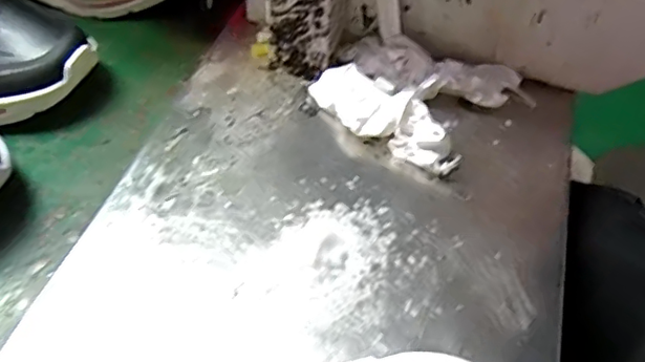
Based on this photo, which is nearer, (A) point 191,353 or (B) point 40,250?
(A) point 191,353

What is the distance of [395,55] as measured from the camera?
36.7 cm

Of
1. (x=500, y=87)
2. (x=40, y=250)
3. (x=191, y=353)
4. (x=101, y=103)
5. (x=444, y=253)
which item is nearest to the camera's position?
(x=191, y=353)

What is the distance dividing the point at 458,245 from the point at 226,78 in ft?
0.59

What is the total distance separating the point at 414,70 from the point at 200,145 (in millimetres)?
137

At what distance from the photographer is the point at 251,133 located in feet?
1.15

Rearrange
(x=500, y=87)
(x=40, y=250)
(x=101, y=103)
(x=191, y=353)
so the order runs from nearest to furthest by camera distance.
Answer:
(x=191, y=353), (x=40, y=250), (x=500, y=87), (x=101, y=103)

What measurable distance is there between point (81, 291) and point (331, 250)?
123 millimetres

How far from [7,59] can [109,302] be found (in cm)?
18.1

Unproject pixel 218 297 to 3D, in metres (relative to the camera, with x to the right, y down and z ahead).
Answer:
(-0.050, 0.056, 0.288)

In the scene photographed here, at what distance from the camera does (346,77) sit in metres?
0.35

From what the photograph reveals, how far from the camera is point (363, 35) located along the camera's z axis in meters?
0.39

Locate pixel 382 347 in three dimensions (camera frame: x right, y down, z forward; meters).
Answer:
(0.027, 0.074, 0.266)

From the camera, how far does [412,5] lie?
0.37 meters

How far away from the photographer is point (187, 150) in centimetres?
34.1

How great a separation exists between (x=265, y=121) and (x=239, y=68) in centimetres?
5.1

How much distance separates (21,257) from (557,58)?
33.2 centimetres

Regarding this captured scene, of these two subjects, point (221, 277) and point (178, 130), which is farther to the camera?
point (178, 130)

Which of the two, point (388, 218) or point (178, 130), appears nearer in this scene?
point (388, 218)

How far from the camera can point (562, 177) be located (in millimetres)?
336

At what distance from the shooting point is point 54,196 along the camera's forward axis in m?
0.35

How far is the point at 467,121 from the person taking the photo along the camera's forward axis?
0.36m

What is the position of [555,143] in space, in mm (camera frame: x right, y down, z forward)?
(137, -22, 351)
